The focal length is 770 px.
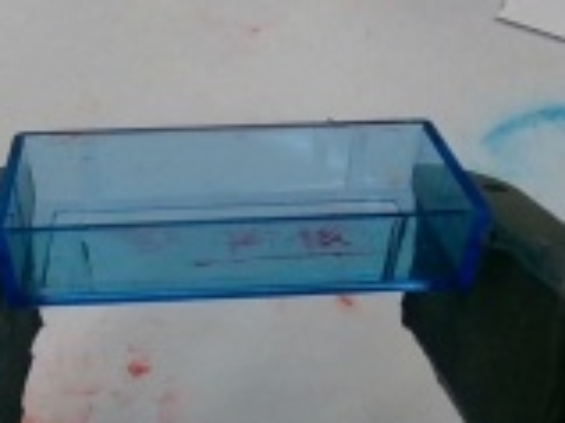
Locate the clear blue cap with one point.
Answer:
(239,211)

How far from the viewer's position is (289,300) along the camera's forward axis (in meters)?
0.162

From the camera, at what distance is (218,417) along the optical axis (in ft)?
0.489

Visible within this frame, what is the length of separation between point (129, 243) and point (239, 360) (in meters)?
0.088

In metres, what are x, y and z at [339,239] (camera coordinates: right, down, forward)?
(0.005, 0.003, 0.076)

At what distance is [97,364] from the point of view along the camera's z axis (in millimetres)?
159

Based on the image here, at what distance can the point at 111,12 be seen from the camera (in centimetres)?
22.9

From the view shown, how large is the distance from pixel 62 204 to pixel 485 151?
0.116m

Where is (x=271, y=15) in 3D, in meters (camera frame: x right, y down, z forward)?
(-0.004, -0.053, 0.217)

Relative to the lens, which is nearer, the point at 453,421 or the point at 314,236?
the point at 314,236

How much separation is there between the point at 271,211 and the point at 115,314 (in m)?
0.088

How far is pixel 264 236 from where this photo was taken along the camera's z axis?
0.074m

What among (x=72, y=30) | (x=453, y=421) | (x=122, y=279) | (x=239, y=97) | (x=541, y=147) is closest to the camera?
(x=122, y=279)

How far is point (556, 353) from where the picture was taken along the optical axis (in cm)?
7.2

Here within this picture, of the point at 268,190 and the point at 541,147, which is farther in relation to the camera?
the point at 541,147

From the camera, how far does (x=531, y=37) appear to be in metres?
0.197

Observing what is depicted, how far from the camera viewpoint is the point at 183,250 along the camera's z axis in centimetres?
7.3

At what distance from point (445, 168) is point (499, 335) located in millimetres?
18
